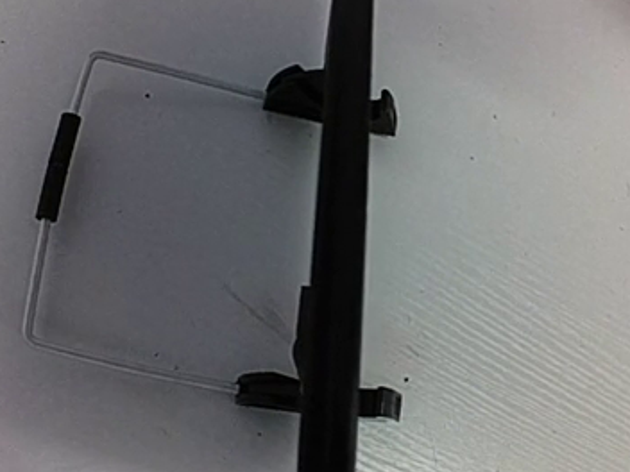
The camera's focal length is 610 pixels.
How much more distant than the spot at column 18, row 245 is the spot at column 115, row 2 in centimetres? Number only. 6.4
Straight-line distance, the spot at column 18, row 245 to the spot at column 213, row 260 in centimetres? Number only. 9.5
The spot at column 407, row 286 is less than 60 cm from camera, true? Answer yes or no. yes
How much distance separates the camera from the spot at column 595, row 181 in centimetres? Number only. 37.3
